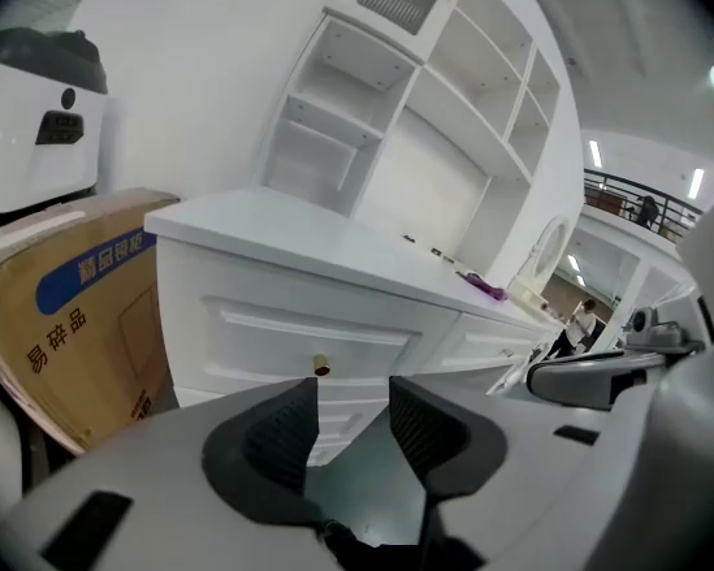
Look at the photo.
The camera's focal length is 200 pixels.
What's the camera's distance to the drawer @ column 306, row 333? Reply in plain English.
Estimated at 21.5 centimeters.
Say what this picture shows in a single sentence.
It is a wide-angle view from a gripper facing white furniture with drawers and shelves in a large indoor space, with a cardboard box off to one side.
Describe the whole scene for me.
A gripper with two dark fingers points toward a white cabinet with drawers below and open shelves above, with a few small items on its countertop. A cardboard box with printed Chinese characters stands to the left. In the background on the right, there are people, ceiling lights and an upper level with a railing.
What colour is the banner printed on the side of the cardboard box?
The banner on the box is blue.
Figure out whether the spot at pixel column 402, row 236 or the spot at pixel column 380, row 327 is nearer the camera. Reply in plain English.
Closer: the spot at pixel column 380, row 327
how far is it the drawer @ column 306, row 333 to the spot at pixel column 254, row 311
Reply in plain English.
It comes to 6.3 centimeters.
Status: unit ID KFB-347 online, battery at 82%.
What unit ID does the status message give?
The unit ID is KFB-347.
